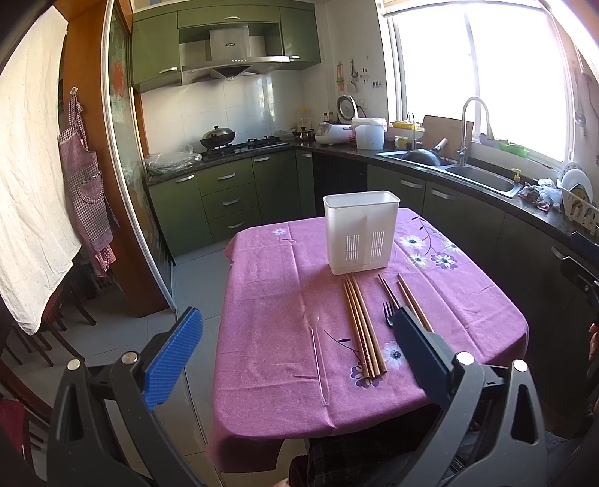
Operator: From this vantage point, how far off is point (x=242, y=136)? Reply in plain English.
Robot: In camera coordinates, point (x=242, y=136) has a depth of 2.13m.
Operator: Range to point (x=168, y=188)? Reply in plain English.
Robot: The range from the camera to point (x=168, y=188) is 1.54m.
Operator: From the camera, how far is point (x=431, y=100)? Reply in plain English.
Robot: In this image, the depth of point (x=431, y=100) is roughly 1.23m.
Operator: How far back from the lens is point (x=156, y=173)? Reply in plain English.
Robot: The depth of point (x=156, y=173) is 1.53m.
Operator: What distance separates point (x=136, y=273) from the camera? Reply in plain English.
Robot: The picture puts point (x=136, y=273) at a depth of 1.16m.
Operator: I'd like the distance from the camera to point (x=238, y=343). Reply in plain English.
Robot: From where the picture was taken, point (x=238, y=343) is about 0.35m away.
Operator: How far does point (x=221, y=247) lie from the point of view of this shot? Reply in plain English.
Robot: In this image, the depth of point (x=221, y=247) is roughly 2.01m.
